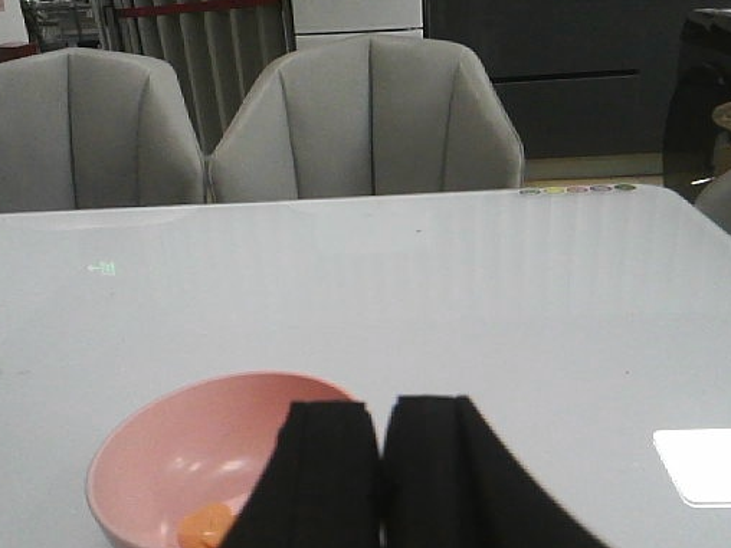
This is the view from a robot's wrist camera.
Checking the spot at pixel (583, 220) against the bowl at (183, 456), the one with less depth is the bowl at (183, 456).
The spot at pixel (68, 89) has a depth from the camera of one hundred sixteen centimetres.
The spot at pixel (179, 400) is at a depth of thirty-nine centimetres.
